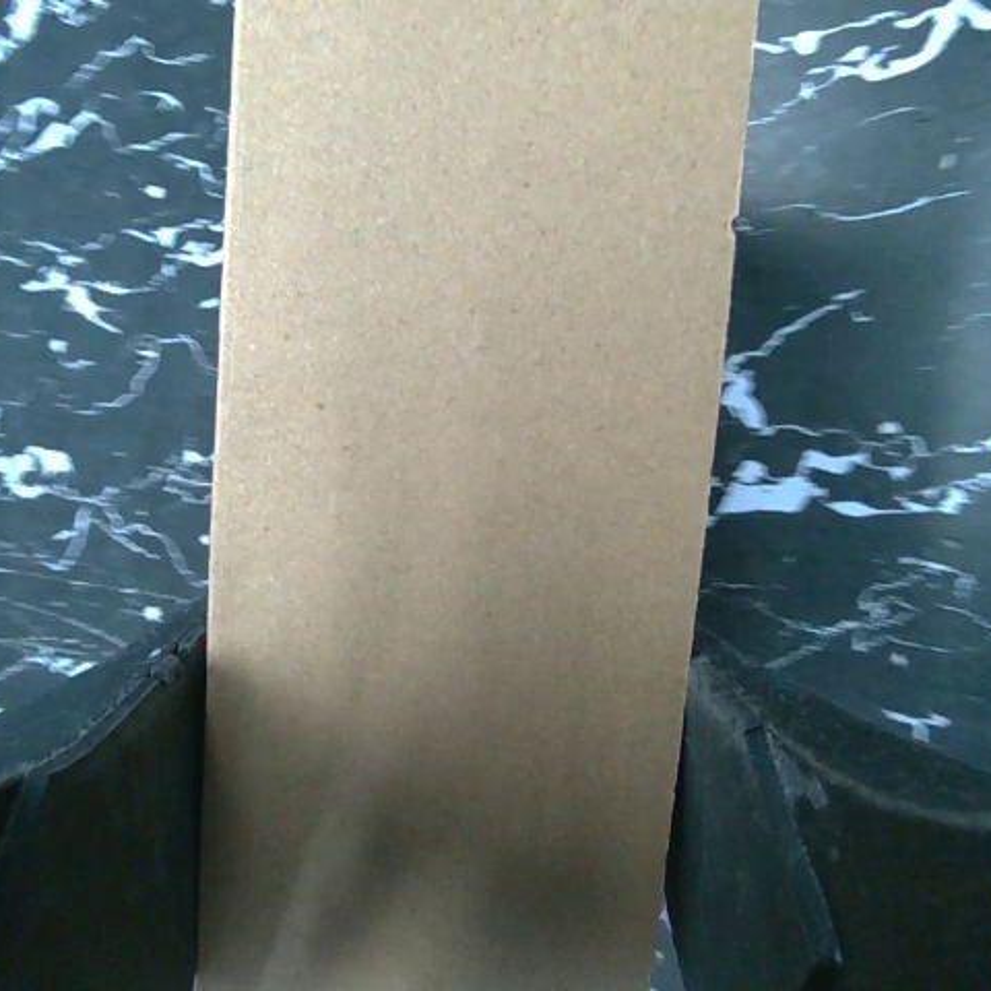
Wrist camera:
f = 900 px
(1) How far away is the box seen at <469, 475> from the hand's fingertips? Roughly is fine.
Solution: 4 centimeters.
